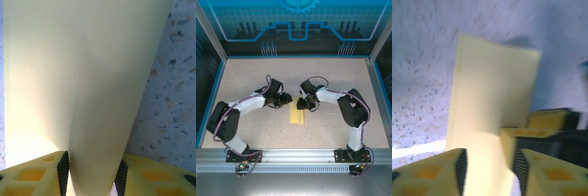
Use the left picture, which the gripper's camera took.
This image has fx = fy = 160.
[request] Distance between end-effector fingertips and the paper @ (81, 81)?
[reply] 0.045 m.
